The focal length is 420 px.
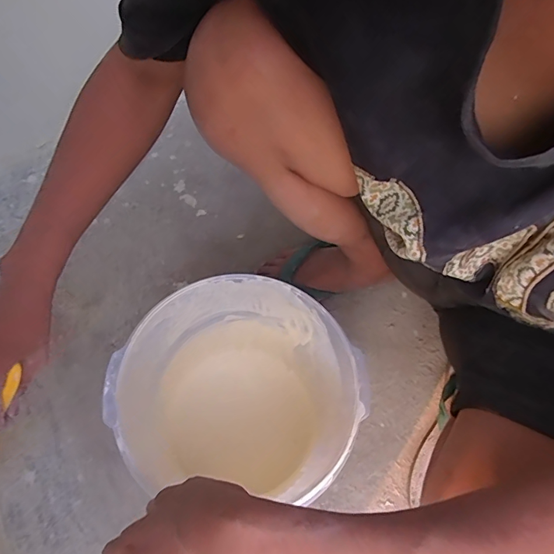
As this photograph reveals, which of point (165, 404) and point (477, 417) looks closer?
point (477, 417)

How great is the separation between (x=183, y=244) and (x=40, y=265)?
0.311m

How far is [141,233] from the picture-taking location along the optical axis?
67.0 cm

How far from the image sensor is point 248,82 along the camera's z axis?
246 millimetres

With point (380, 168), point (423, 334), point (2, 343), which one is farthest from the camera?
point (423, 334)

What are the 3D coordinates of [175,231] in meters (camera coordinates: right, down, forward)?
(-0.164, -0.074, 0.680)

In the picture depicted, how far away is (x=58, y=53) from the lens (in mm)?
675

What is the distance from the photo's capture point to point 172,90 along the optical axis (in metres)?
0.372

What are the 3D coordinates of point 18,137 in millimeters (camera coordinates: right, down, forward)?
(-430, -232, 698)

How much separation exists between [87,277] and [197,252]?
16.6 centimetres

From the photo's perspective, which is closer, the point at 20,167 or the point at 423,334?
the point at 423,334

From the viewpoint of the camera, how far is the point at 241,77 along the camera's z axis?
0.244 meters

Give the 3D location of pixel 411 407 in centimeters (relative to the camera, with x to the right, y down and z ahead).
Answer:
(17.8, 17.3, 55.6)

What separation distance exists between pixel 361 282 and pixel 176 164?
393 millimetres

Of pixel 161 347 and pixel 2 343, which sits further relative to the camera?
pixel 161 347

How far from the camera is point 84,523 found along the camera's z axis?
1.555 feet

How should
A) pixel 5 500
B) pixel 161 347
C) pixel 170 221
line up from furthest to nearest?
pixel 170 221 → pixel 5 500 → pixel 161 347

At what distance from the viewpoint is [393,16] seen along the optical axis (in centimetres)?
20.6

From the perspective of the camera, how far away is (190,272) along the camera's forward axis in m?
0.635

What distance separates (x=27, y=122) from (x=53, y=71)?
93 millimetres

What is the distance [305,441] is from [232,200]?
0.402 metres

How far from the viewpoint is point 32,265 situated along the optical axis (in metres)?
0.360

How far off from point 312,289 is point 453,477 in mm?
350
